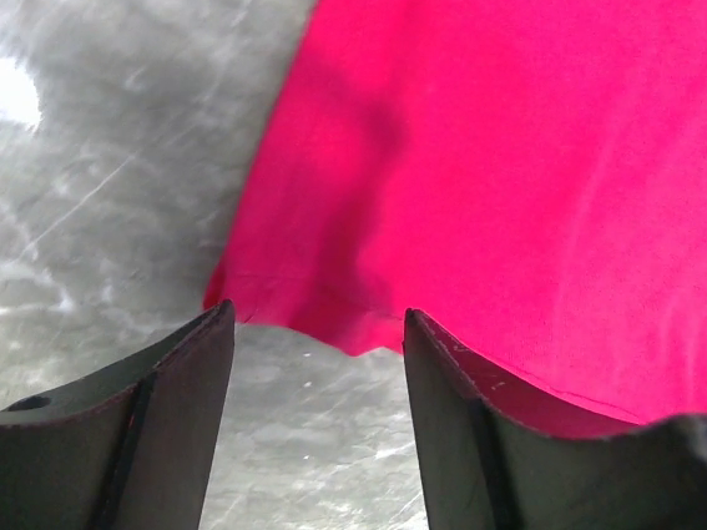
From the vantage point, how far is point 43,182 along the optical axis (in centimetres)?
12.5

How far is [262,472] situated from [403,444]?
71 millimetres

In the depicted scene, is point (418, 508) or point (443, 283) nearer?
point (443, 283)

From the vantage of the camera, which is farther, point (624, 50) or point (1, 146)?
point (624, 50)

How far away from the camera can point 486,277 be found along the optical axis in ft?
0.67

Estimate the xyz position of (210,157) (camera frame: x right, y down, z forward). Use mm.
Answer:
(-41, -31, 138)

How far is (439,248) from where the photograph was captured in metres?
0.19

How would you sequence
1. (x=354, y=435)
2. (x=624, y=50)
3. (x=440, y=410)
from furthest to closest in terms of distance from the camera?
(x=354, y=435) → (x=624, y=50) → (x=440, y=410)

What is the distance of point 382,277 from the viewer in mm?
183

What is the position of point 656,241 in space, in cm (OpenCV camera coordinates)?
(14.3, -1.1, 23.3)

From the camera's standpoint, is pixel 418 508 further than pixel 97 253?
Yes

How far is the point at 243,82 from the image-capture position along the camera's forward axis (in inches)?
5.19

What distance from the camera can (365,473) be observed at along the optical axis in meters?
0.24

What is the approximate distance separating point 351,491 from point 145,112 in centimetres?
20.3

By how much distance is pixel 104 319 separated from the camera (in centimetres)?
15.1

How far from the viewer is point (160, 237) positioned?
0.14 m

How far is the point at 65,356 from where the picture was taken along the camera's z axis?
15.2 centimetres

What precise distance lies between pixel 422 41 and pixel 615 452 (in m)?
0.13

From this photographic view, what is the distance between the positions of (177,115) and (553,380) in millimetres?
223

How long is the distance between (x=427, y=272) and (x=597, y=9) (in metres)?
0.11

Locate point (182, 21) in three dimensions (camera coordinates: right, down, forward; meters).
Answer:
(-0.043, -0.061, 0.119)

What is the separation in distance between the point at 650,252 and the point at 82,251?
0.791ft

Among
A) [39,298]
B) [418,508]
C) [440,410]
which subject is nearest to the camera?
[440,410]
